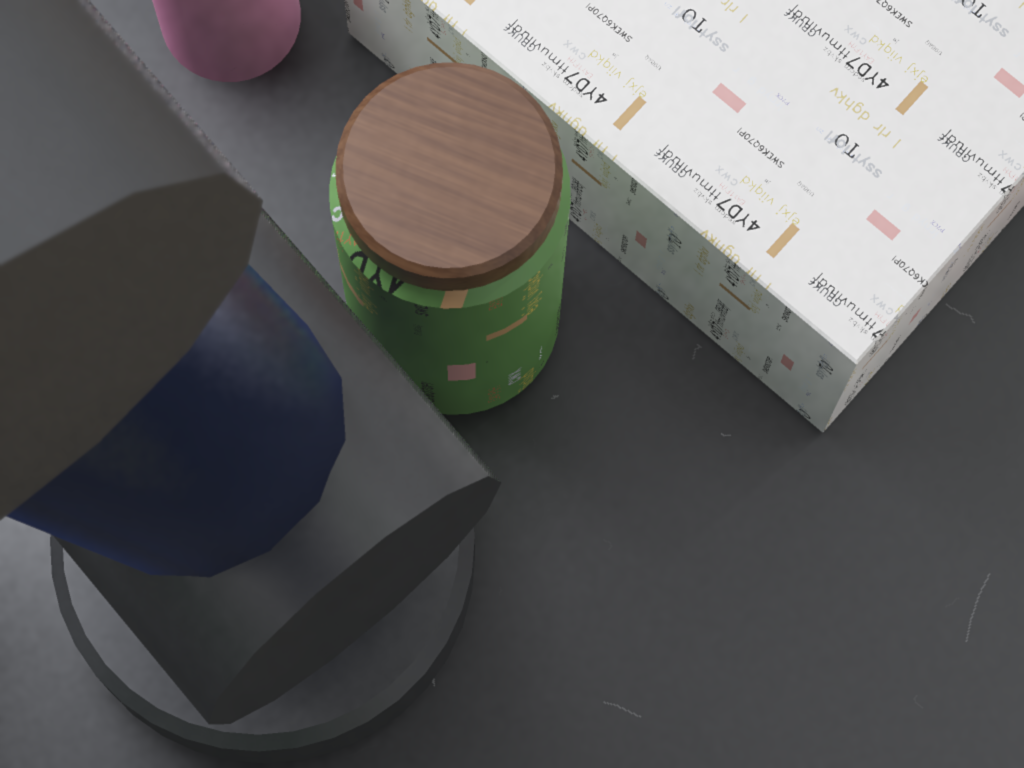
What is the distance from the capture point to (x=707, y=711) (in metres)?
0.791

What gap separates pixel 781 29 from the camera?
2.490ft

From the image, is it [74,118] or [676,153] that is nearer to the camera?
[74,118]

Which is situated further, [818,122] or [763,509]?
[763,509]

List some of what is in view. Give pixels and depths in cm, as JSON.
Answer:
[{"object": "jar", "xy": [454, 230], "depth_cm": 68.4}]

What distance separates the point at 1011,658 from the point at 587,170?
184 millimetres

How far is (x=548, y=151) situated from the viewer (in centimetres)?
69.0

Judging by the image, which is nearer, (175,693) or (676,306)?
(175,693)

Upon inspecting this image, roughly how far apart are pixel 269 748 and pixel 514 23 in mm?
207

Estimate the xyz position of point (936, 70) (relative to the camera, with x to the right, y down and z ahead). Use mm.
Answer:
(115, -85, 756)

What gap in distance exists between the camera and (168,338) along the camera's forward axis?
391 millimetres

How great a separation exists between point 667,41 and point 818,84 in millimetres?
42

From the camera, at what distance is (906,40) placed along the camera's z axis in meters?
0.758

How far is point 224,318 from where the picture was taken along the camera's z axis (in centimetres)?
49.9

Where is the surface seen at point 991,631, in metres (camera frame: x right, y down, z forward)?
(0.137, 0.071, 0.798)

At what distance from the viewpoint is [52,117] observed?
0.336m

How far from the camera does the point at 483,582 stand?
0.800 metres
